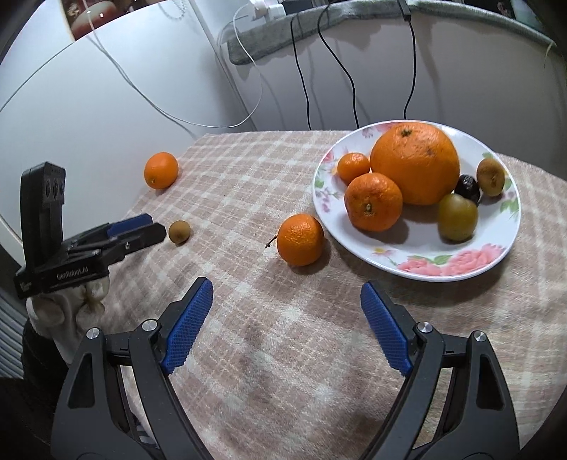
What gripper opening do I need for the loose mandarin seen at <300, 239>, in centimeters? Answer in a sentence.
The real width of the loose mandarin seen at <300, 239> is roughly 3.3 cm.

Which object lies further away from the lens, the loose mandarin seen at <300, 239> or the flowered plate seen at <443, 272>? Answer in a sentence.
When the loose mandarin seen at <300, 239> and the flowered plate seen at <443, 272> are compared by camera distance, the farther is the loose mandarin.

